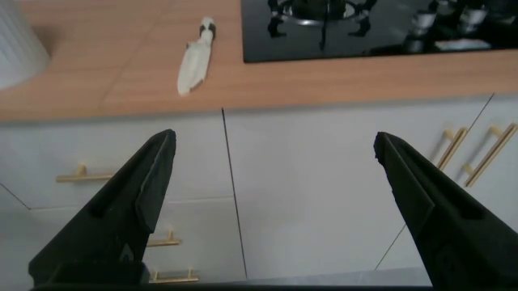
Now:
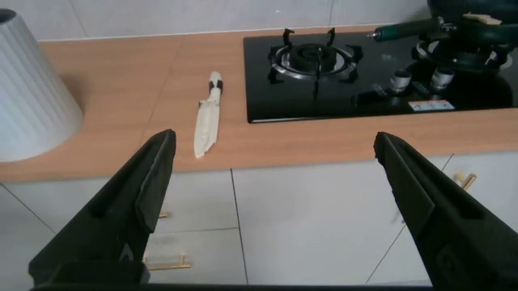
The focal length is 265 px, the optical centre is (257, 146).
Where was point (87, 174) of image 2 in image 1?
[44, 114]
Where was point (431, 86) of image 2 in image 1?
[459, 29]
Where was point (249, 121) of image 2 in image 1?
[245, 61]
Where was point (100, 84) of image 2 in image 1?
[76, 33]
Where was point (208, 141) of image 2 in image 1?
[195, 78]
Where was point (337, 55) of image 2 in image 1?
[347, 4]
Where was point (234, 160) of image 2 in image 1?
[226, 98]
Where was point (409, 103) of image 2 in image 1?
[436, 42]
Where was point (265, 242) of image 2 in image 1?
[264, 217]
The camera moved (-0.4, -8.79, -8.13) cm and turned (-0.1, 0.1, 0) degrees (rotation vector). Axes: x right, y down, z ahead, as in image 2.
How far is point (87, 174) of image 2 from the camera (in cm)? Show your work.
Same point in image 1: (44, 114)
Lens distortion: small
Without the rotation = (44, 114) rotated by (0.1, -0.1, 0) degrees = (43, 113)
Disparity in y = 113 - 174 = -61 px
Pixels from centre = 113 - 146 = -33 px
Depth = (focal length * move down - pixels from centre * move ahead) / disparity = (265 * (-8.79) - (-33) * (-8.13)) / (-61) = (-2329.35 - 268.29) / (-61) = -2597.64 / (-61) = 42.6 cm
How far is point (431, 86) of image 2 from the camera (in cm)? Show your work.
Same point in image 1: (459, 29)
Lens distortion: small
Without the rotation = (459, 29) rotated by (0.1, -0.1, 0) degrees = (458, 29)
Disparity in y = 29 - 86 = -57 px
Pixels from centre = 29 - 146 = -117 px
Depth = (focal length * move down - pixels from centre * move ahead) / disparity = (265 * (-8.79) - (-117) * (-8.13)) / (-57) = (-2329.35 - 951.21) / (-57) = -3280.56 / (-57) = 57.6 cm
